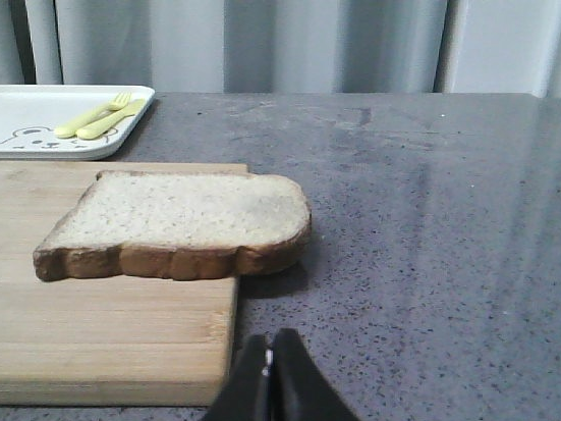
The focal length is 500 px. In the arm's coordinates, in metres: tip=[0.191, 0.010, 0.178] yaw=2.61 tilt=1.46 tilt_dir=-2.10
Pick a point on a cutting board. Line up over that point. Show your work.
Cutting board: at (68, 326)
Going straight down, the gripper lands: below the picture
Offset right in the picture ~ -0.093 m
Offset up in the picture ~ 0.091 m
Picture right, in the arm's axes = (cos(yaw), sin(yaw)) = (cos(2.61), sin(2.61)) = (-0.862, 0.507)
Picture up, in the arm's axes = (-sin(yaw), cos(yaw)) = (-0.507, -0.862)
Move = offset right * picture right + offset up * picture up = -0.093 * (-0.862, 0.507) + 0.091 * (-0.507, -0.862) = (0.034, -0.126) m
Target = tip + move = (0.191, 0.010) + (0.034, -0.126) = (0.225, -0.116) m
Distance to move = sqrt(0.034**2 + (-0.126)**2) = 0.131 m
Already lined up (within 0.02 m)? 0.131 >= 0.02, so no
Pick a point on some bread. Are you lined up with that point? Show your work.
Bread: at (173, 224)
Going straight down, the gripper lands: below the picture
Offset right in the picture ~ -0.056 m
Offset up in the picture ~ 0.157 m
Picture right, in the arm's axes = (cos(yaw), sin(yaw)) = (cos(2.61), sin(2.61)) = (-0.862, 0.507)
Picture up, in the arm's axes = (-sin(yaw), cos(yaw)) = (-0.507, -0.862)
Move = offset right * picture right + offset up * picture up = -0.056 * (-0.862, 0.507) + 0.157 * (-0.507, -0.862) = (-0.031, -0.164) m
Target = tip + move = (0.191, 0.010) + (-0.031, -0.164) = (0.160, -0.154) m
Distance to move = sqrt((-0.031)**2 + (-0.164)**2) = 0.167 m
Lined up (within 0.02 m)? 0.167 >= 0.02, so no
